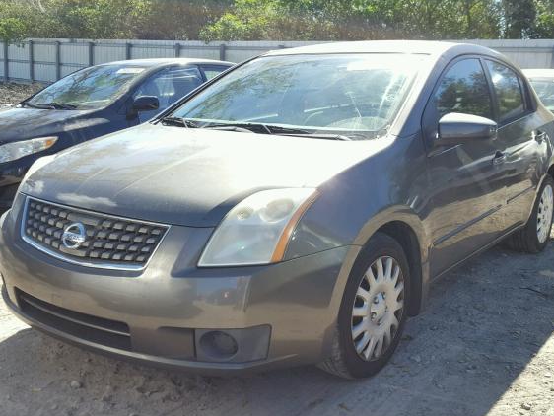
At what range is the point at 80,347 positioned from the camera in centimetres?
276

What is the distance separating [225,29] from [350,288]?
2581 cm

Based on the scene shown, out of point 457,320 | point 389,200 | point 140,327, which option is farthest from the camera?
point 457,320

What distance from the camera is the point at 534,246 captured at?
5.20 meters

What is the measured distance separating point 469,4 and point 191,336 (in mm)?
23291

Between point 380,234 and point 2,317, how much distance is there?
7.91 ft

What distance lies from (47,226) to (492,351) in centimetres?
252

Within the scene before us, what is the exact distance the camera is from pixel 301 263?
101 inches

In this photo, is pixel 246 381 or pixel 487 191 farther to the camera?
pixel 487 191

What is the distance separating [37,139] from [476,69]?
3.81 metres

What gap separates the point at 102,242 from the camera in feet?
8.75

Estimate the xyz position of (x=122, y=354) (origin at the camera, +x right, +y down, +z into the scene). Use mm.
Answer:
(-658, 625, 2619)

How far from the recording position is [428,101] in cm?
350

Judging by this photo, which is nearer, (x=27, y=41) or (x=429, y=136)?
(x=429, y=136)

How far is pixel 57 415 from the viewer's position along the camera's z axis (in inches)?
109

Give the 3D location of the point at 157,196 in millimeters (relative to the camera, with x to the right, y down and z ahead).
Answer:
(-527, -50, 2697)

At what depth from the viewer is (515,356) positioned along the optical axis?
346 centimetres

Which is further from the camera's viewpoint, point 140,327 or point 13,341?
point 13,341

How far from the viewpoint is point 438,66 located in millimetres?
3702

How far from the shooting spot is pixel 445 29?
76.6 ft

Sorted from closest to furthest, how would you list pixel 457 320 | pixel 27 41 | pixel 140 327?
pixel 140 327
pixel 457 320
pixel 27 41

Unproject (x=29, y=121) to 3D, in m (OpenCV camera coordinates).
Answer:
(-2.35, -0.82, 5.82)

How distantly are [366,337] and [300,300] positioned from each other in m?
0.61
